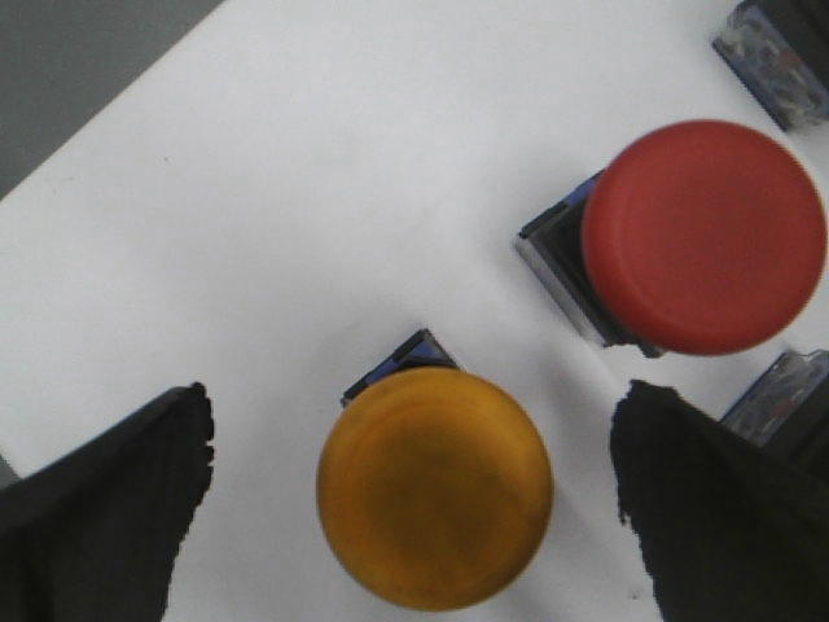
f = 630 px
Can you estimate how wide the yellow button at (435,476) actually is in centimeters? Roughly is fine.
Answer:
4
Could you work out the distance between the yellow button at (435,476) and the red button at (704,242) in centimeters? Roughly is fine.
Answer:
6
